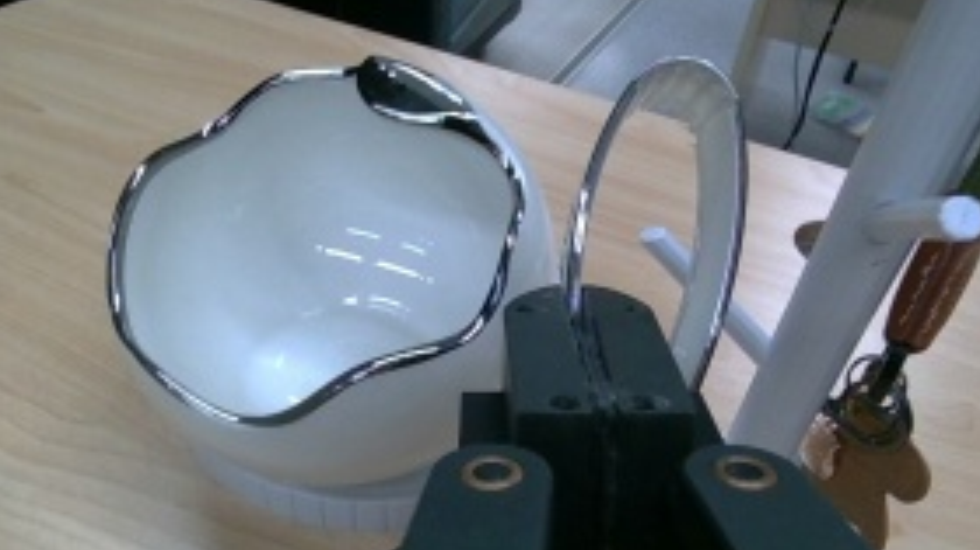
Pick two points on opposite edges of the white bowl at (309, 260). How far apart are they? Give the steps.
Physical size ≈ 12.5 cm
Edges: (197, 451), (450, 85)
Apparent size = √((450 − 197)² + (451 − 85)²) = 445 px
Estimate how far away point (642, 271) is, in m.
0.361
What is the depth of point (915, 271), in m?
0.172
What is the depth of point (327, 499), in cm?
24.1
